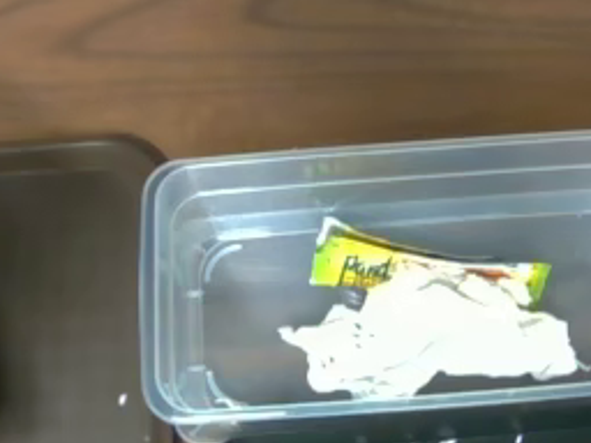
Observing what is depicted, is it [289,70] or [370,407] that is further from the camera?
[289,70]

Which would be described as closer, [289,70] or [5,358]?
[5,358]

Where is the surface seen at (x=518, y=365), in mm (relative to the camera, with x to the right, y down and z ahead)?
(128, 83, 428)

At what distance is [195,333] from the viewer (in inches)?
17.42

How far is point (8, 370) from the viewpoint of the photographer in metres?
0.454

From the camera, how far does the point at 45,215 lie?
1.603ft

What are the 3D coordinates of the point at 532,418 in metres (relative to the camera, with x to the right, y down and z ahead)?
(0.138, 0.114, 0.431)

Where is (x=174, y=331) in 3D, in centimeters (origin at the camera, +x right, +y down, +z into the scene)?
(-6.0, 5.5, 37.7)

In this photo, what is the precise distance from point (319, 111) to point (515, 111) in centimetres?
13.4

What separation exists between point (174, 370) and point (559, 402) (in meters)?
0.214

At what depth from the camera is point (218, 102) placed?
1.698ft

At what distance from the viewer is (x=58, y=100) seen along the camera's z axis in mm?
521

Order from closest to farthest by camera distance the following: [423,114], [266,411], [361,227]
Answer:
1. [266,411]
2. [361,227]
3. [423,114]

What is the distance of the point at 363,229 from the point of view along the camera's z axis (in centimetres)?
46.6

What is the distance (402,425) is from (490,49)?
0.884ft

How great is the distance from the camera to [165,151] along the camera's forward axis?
505 mm

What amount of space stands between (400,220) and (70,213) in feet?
0.696

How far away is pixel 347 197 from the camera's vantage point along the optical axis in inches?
17.24

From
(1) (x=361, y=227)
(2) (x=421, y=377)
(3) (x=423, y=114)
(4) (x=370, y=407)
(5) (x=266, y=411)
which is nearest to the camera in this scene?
(5) (x=266, y=411)

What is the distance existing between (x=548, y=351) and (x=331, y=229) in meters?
0.144

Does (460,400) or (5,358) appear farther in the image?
(5,358)

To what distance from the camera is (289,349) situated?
449 millimetres

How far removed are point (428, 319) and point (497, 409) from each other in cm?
6.5
